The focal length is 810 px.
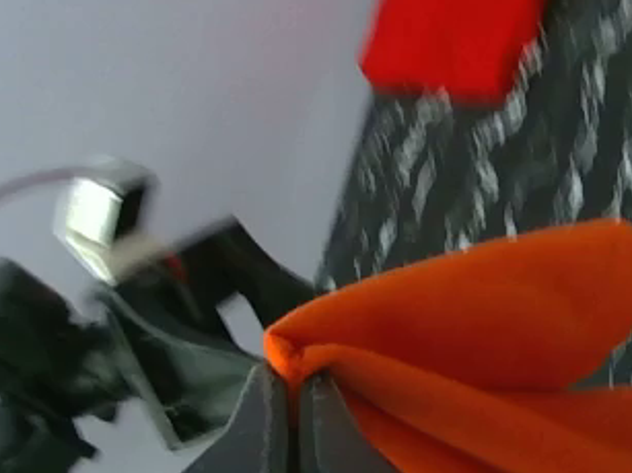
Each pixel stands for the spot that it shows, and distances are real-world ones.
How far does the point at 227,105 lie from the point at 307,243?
0.626 feet

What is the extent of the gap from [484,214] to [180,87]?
0.37m

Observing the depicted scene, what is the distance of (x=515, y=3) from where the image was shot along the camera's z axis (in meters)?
0.76

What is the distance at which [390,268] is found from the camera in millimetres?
838

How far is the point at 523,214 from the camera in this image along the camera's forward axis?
707 millimetres

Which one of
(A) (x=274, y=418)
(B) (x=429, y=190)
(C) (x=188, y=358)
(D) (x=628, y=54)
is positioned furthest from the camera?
(B) (x=429, y=190)

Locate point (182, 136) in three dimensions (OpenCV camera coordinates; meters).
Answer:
(-0.151, -0.112, 0.914)

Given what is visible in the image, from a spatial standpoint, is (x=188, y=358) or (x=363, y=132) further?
(x=363, y=132)

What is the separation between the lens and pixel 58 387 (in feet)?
1.59

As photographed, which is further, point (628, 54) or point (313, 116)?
point (313, 116)

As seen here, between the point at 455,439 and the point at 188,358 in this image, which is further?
the point at 188,358

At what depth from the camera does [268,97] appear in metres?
0.96

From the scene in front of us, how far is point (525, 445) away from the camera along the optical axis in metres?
0.17

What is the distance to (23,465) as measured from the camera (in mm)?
474

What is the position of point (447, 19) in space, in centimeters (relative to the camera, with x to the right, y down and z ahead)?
(13.5, -22.2, 83.8)

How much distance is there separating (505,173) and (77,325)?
0.42 m

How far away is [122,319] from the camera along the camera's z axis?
16.85 inches

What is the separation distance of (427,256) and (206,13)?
0.37 metres

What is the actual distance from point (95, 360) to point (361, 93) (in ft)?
1.89

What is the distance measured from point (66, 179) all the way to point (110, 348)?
412 mm

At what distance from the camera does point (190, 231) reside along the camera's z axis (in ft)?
3.04

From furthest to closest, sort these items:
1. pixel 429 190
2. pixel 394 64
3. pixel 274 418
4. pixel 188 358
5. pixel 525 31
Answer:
pixel 394 64 > pixel 429 190 > pixel 525 31 > pixel 188 358 > pixel 274 418

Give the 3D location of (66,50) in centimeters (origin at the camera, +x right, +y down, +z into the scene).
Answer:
(-25.6, -19.1, 83.3)
